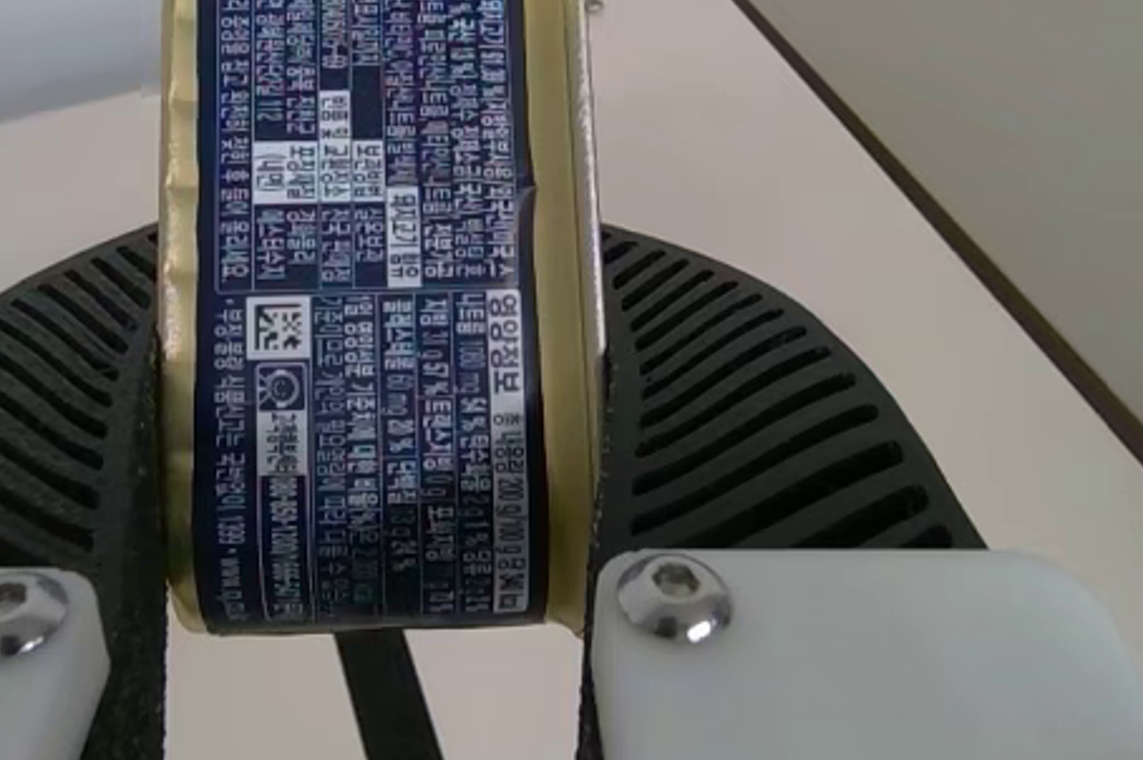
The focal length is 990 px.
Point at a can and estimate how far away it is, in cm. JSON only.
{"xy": [376, 270], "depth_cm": 10.1}
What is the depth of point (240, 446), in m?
0.098
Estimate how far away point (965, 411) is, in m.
0.418
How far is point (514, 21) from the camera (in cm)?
10.6
